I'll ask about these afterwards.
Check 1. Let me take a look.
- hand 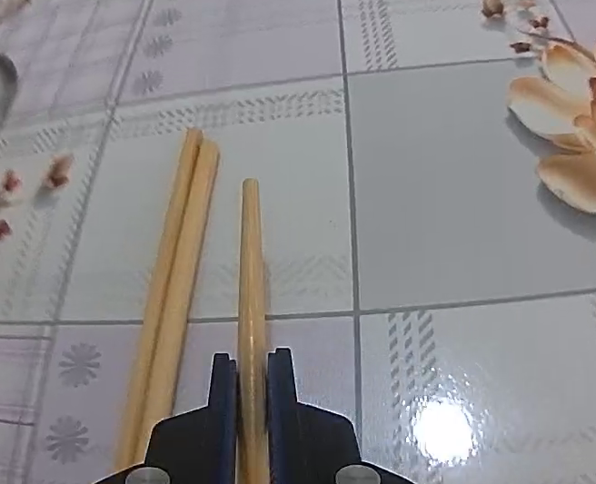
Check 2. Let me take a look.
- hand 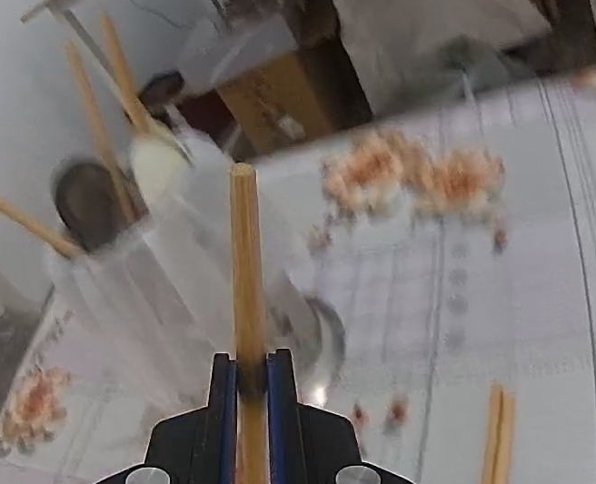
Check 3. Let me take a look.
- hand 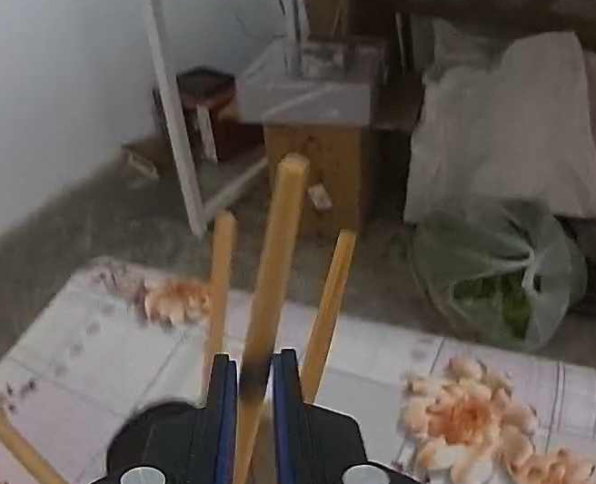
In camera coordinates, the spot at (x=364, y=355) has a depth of 41.8 cm.
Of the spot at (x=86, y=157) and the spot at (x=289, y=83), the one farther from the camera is the spot at (x=86, y=157).
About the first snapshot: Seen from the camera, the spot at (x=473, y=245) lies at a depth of 16.0 cm.
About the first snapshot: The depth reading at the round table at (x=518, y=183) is 16.8 cm.
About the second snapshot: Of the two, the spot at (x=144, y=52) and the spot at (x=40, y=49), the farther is the spot at (x=144, y=52).
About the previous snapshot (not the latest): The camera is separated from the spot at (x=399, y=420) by 30.1 cm.
